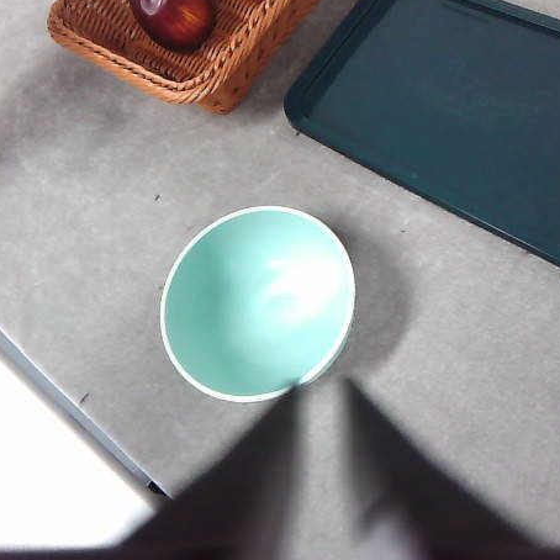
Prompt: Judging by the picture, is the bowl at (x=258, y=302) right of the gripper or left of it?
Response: left

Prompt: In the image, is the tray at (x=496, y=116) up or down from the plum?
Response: down

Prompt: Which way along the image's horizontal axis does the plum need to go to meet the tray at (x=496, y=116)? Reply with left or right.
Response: right

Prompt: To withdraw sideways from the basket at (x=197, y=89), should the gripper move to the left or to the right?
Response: right

